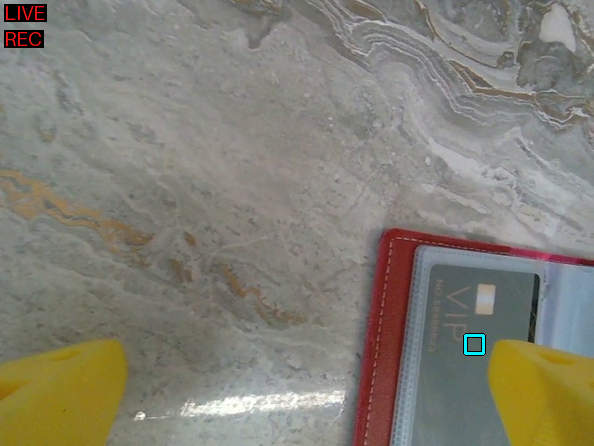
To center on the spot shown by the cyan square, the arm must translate right.
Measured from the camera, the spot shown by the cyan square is 5.6 in away.
